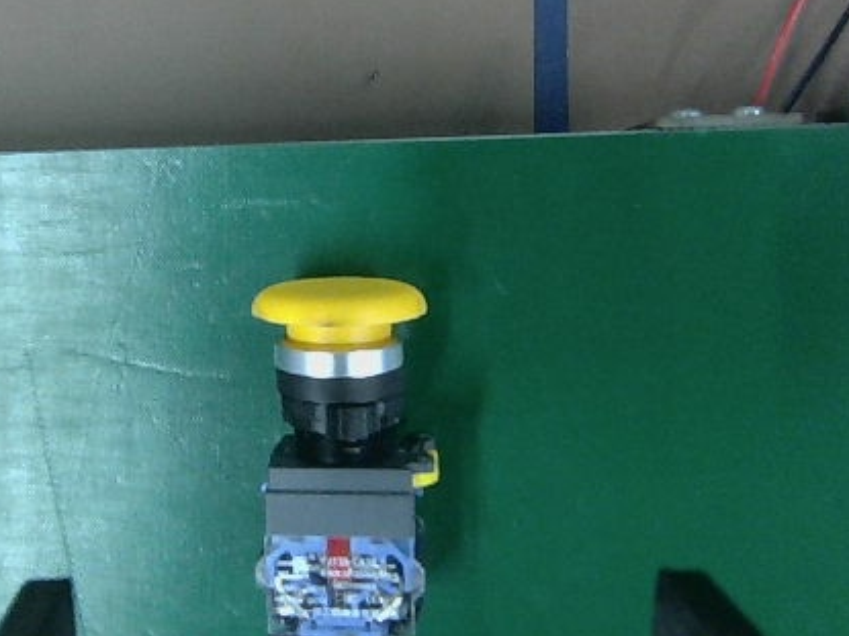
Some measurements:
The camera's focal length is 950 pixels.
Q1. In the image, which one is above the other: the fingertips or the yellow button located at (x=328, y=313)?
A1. the yellow button located at (x=328, y=313)

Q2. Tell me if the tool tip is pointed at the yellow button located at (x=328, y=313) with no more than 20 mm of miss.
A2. no

